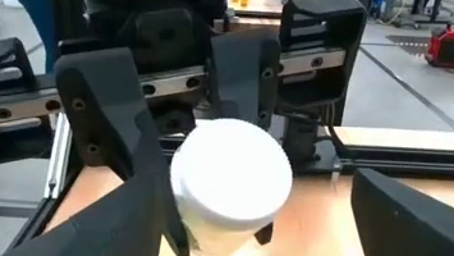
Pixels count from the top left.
Could a parallel gripper set to 0.015 metres close around the white cap near (233, 178)?
No.
